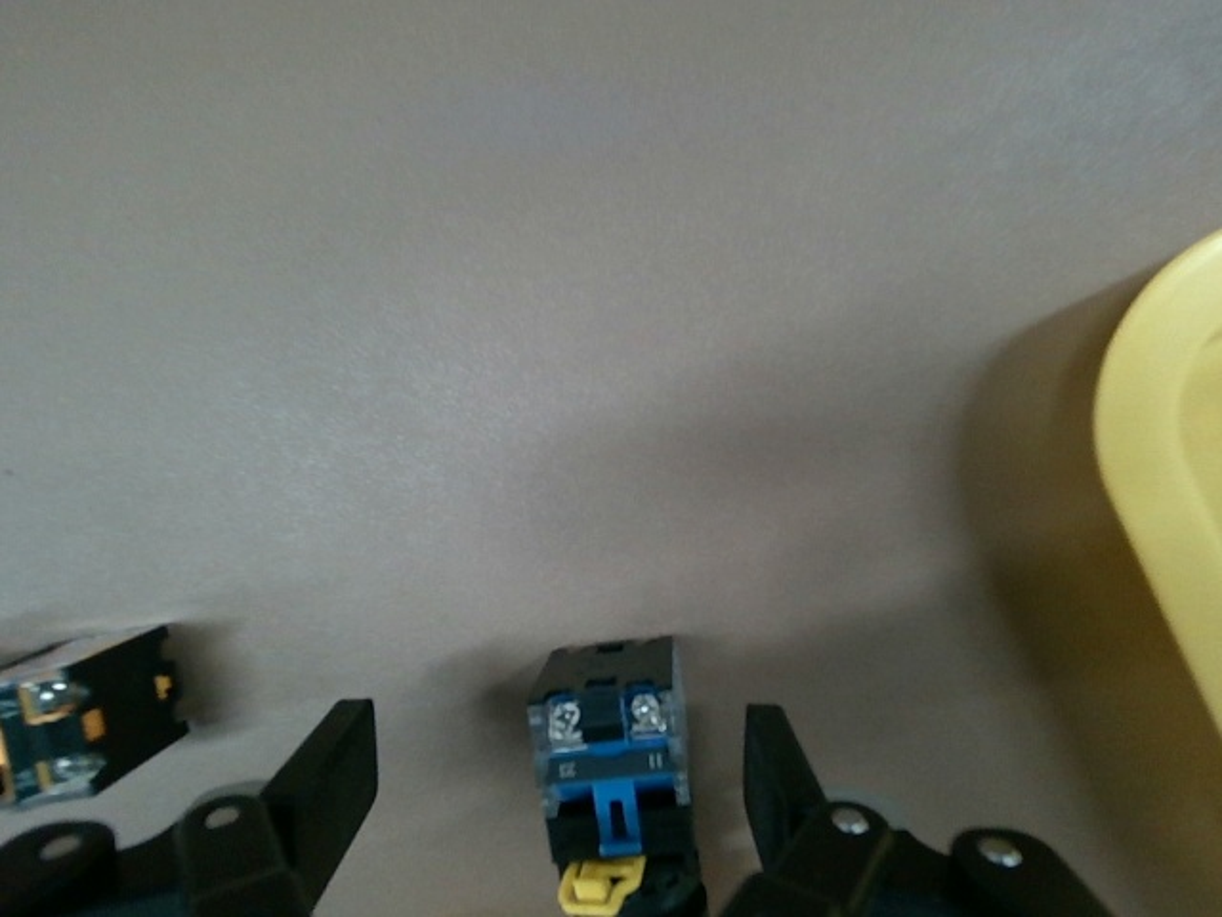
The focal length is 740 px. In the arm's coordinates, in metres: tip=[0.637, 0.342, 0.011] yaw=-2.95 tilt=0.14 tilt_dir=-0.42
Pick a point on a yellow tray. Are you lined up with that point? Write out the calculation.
Yellow tray: at (1159, 381)
Spot straight below the gripper: (567, 730)
Gap right in the picture: about 0.111 m
Gap up in the picture: about 0.074 m
Picture right, in the arm's axes = (cos(yaw), sin(yaw)) = (cos(-2.95), sin(-2.95)) = (-0.982, -0.190)
Picture up, in the arm's axes = (-sin(yaw), cos(yaw)) = (0.190, -0.982)
Move = gap right * picture right + gap up * picture up = 0.111 * (-0.982, -0.190) + 0.074 * (0.190, -0.982) = (-0.095, -0.094) m
New position = tip + move = (0.637, 0.342) + (-0.095, -0.094) = (0.542, 0.248) m
Distance to move = sqrt((-0.095)^2 + (-0.094)^2) = 0.134 m
Lined up (within 0.02 m)? 0.134 >= 0.02, so no
